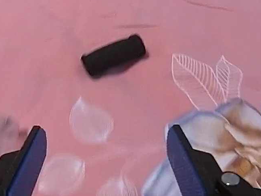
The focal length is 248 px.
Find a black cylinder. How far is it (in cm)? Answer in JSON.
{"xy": [113, 56], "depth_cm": 32.5}
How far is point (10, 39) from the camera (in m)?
0.376
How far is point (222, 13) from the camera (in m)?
0.393
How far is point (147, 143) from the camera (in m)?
0.270
